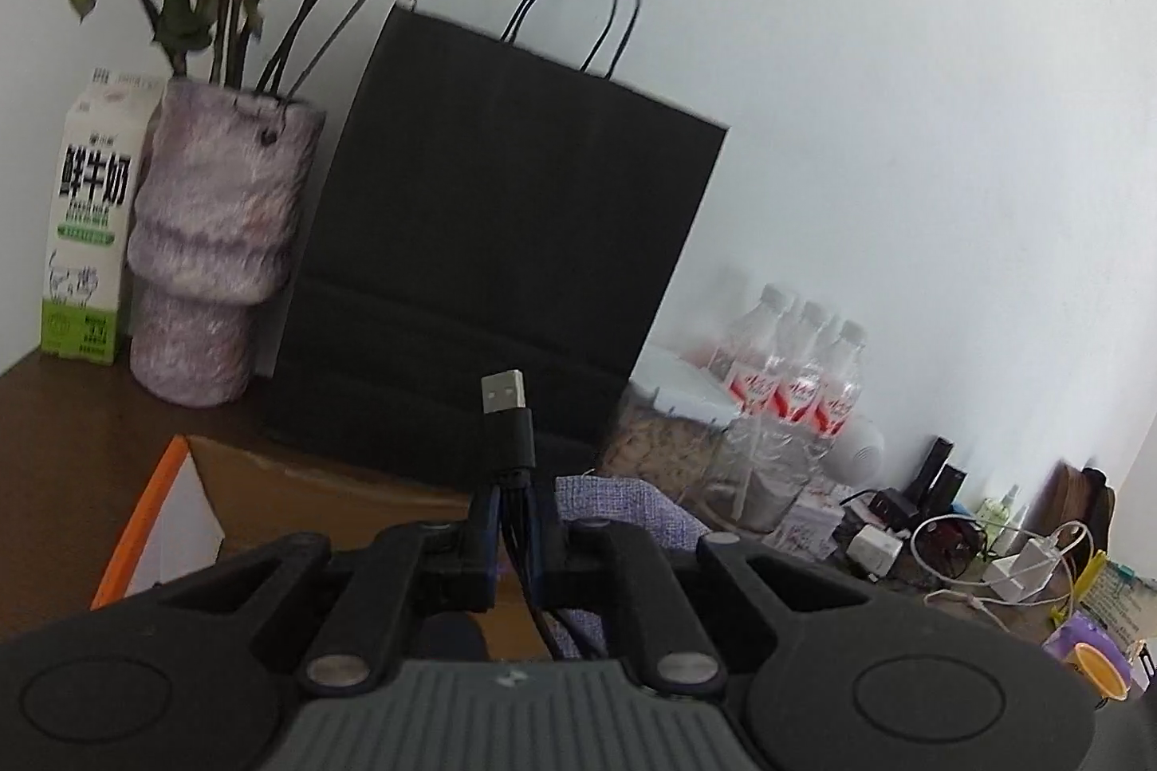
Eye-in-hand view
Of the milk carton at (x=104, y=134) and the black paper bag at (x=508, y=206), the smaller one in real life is the milk carton.
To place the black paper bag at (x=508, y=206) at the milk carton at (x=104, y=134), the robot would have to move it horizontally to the left in the image.
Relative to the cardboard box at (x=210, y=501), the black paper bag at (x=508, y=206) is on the right in the image.
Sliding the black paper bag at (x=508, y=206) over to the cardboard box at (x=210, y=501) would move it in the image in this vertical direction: down.
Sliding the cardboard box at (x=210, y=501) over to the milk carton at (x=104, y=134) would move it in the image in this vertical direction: up.
